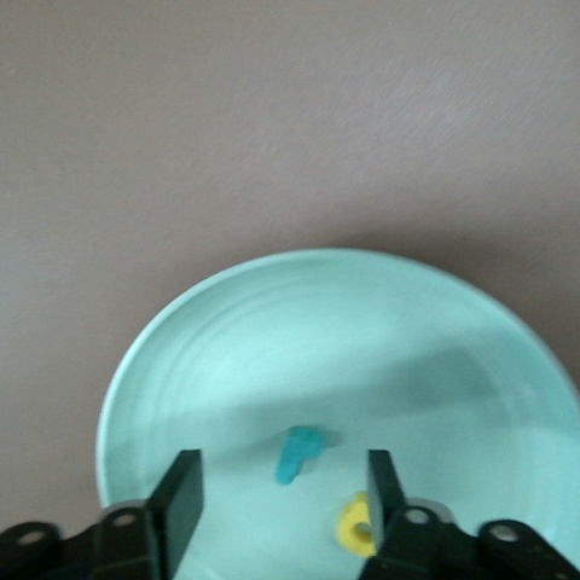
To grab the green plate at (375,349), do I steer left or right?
Right!

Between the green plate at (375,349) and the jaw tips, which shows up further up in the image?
In the image, the green plate at (375,349) appears further up.

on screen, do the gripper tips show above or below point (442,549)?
The gripper tips appear above point (442,549) in the photo.

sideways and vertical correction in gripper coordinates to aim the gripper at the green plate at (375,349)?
Move 3.5 cm right and 3.8 cm up.

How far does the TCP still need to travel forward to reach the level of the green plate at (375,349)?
2.6 cm along the approach axis.

